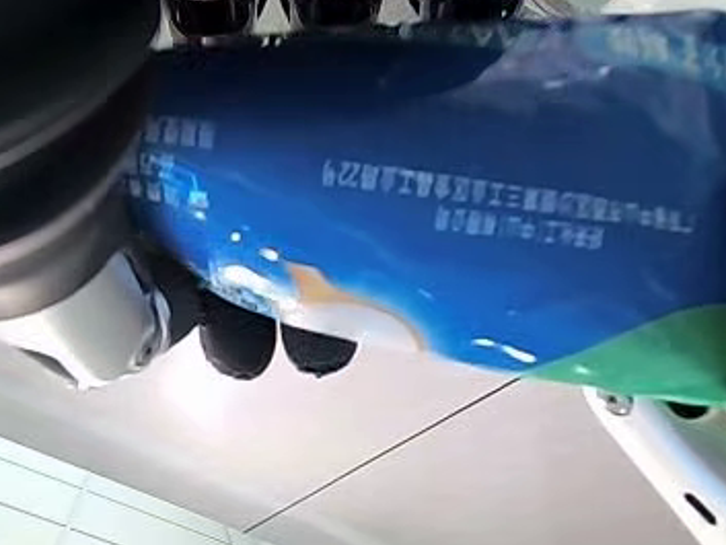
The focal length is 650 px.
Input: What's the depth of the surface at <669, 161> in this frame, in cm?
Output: Seen from the camera, the surface at <669, 161> lies at a depth of 9.2 cm.
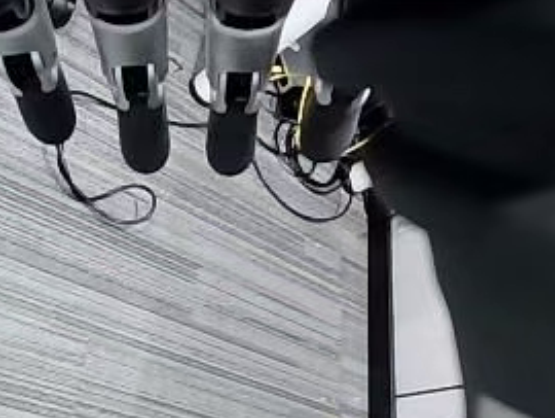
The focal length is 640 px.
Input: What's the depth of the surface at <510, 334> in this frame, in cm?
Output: Seen from the camera, the surface at <510, 334> lies at a depth of 7.9 cm.
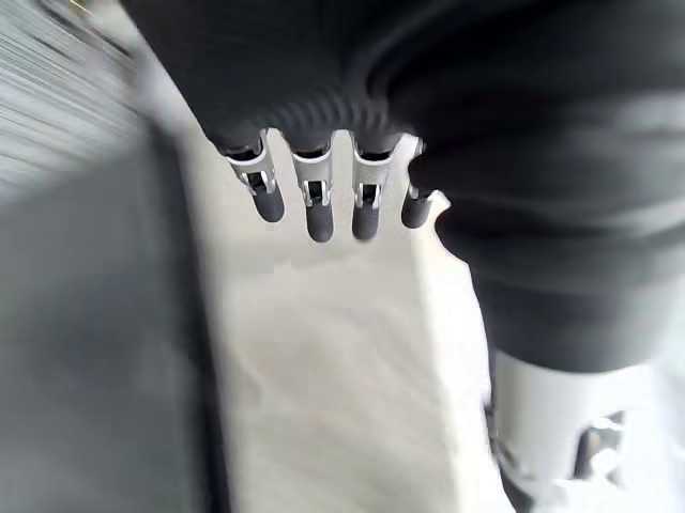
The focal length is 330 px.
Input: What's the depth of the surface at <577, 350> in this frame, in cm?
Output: Seen from the camera, the surface at <577, 350> lies at a depth of 6.9 cm.
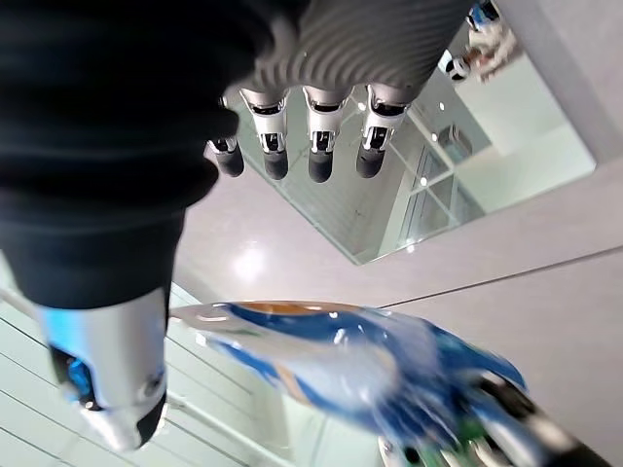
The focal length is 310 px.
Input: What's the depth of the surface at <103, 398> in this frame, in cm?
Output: Seen from the camera, the surface at <103, 398> lies at a depth of 8.2 cm.
